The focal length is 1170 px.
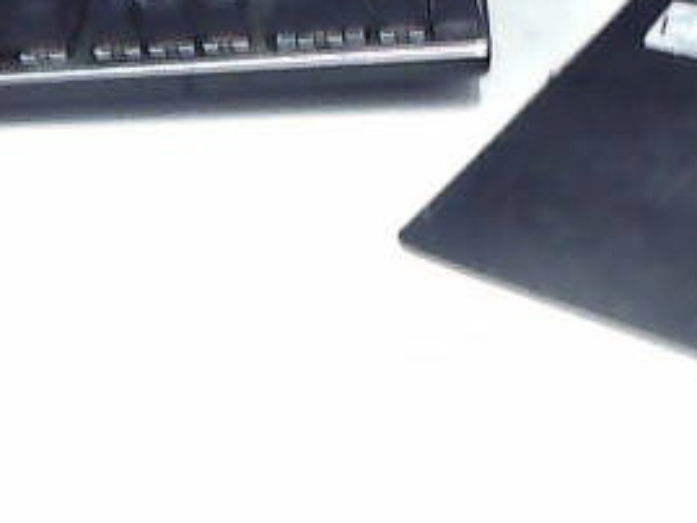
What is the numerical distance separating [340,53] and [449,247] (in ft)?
0.289

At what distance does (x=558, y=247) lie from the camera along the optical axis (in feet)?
1.166

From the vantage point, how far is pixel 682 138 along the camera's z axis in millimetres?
396

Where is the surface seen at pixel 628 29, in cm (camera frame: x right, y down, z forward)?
(11.0, -9.1, 45.5)

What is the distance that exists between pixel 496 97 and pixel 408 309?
11.8 cm

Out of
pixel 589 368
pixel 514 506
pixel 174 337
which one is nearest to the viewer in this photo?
pixel 514 506

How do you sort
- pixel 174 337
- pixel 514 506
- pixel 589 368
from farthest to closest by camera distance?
pixel 174 337, pixel 589 368, pixel 514 506

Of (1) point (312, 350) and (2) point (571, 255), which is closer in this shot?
(1) point (312, 350)

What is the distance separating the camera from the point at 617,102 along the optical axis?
1.363 feet

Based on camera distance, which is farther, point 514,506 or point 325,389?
point 325,389

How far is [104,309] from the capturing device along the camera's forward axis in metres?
0.350

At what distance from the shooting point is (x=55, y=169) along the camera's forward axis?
1.333 ft

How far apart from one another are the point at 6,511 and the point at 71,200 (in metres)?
0.126

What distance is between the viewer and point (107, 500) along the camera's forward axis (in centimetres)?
29.6

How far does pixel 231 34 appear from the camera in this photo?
41.2 centimetres

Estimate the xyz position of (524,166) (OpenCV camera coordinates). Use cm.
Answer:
(5.9, -3.1, 38.9)

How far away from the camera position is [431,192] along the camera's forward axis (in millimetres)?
383

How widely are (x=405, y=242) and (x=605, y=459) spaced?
0.100 m

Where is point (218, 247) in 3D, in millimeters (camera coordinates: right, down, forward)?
(-40, -5, 368)

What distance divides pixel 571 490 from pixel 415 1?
0.196 meters

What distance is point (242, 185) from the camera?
392mm

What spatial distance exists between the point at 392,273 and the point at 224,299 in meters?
0.050
